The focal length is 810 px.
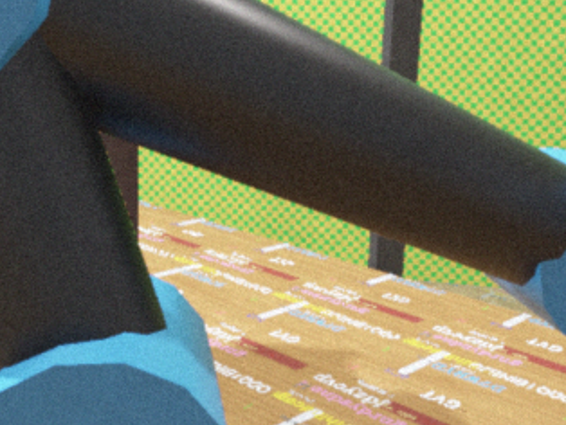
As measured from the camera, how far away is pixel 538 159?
44.9cm

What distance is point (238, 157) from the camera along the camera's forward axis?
347 mm

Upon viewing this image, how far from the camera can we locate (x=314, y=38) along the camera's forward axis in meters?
0.358

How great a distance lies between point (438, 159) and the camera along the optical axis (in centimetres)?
39.2

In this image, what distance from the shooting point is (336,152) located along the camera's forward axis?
361mm

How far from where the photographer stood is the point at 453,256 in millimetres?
447

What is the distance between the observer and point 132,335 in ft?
1.003
